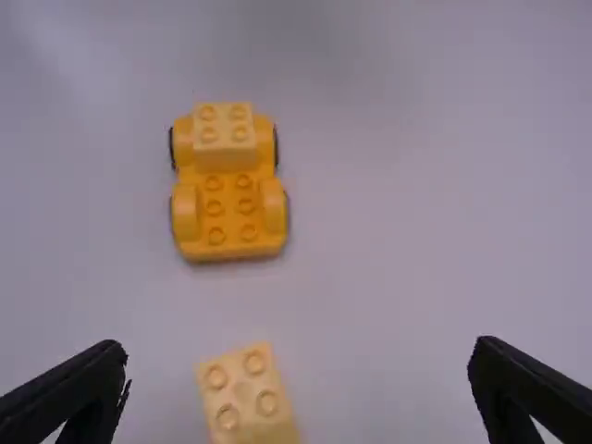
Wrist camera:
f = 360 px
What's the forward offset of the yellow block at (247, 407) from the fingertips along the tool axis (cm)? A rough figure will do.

3

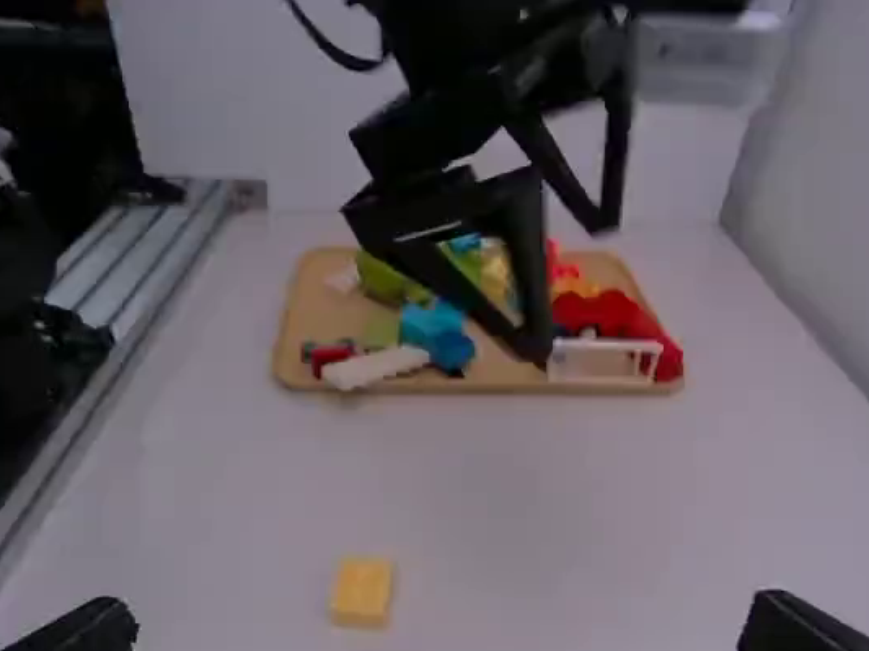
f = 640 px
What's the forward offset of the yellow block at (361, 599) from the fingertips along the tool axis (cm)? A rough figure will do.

22

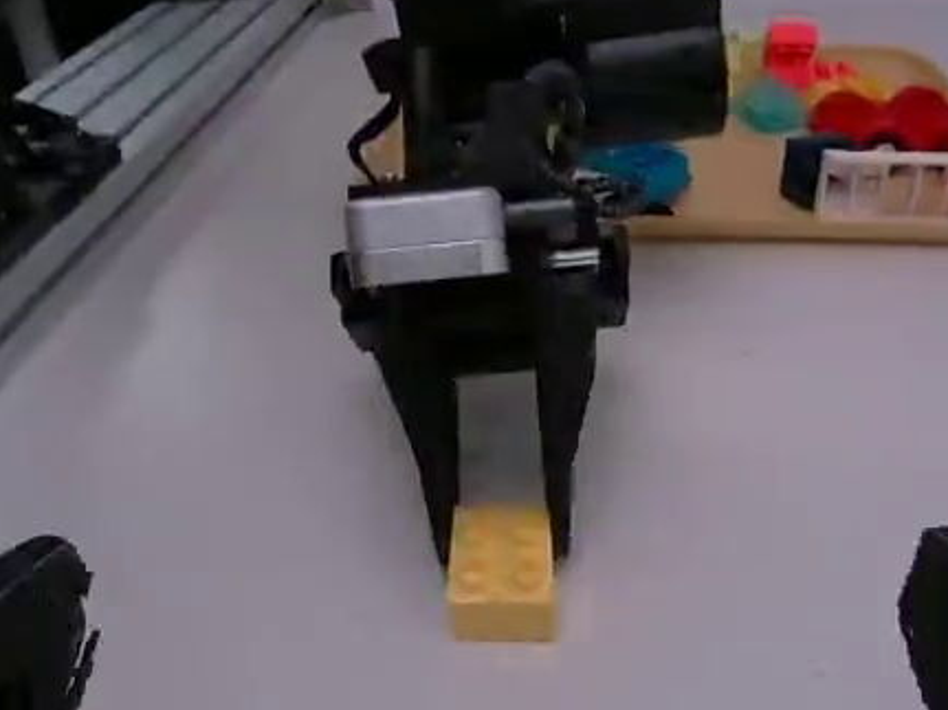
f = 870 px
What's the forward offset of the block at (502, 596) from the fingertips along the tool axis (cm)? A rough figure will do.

12

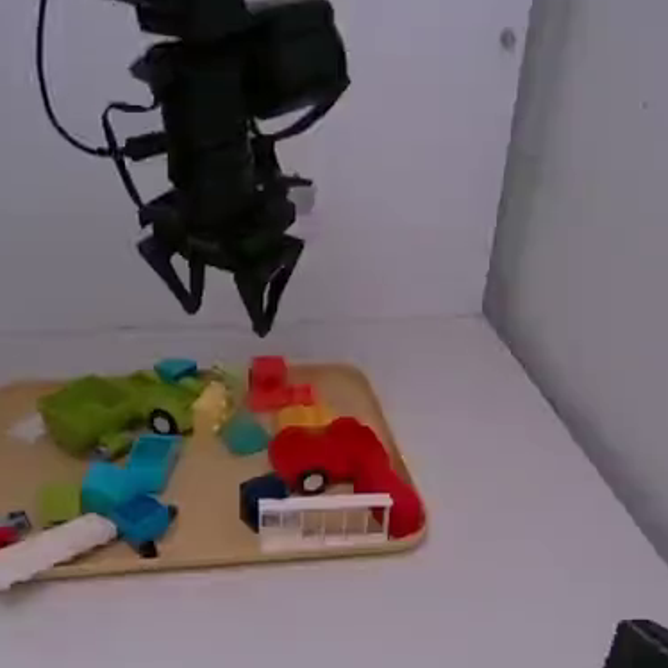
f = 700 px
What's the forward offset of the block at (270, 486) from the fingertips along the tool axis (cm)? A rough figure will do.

38

